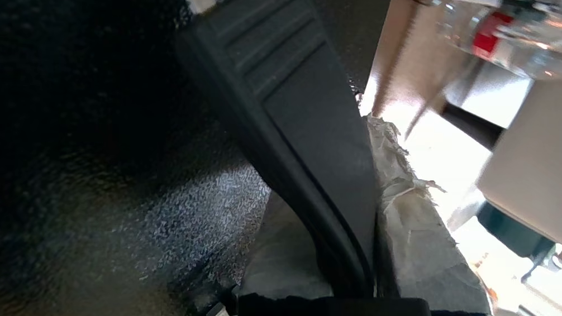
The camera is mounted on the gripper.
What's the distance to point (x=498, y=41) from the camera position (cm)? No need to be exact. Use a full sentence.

From the lens, point (x=498, y=41) is about 42cm away.

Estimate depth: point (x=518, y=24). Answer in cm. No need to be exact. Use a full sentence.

Point (x=518, y=24) lies at roughly 35cm from the camera.

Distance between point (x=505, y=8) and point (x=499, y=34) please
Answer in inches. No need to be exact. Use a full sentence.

Measured in 3D, the distance from point (x=505, y=8) to point (x=499, y=34) is 2in.

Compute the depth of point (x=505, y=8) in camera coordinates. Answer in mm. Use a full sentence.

Measured from the camera, point (x=505, y=8) is 352mm away.

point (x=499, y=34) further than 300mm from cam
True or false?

True.

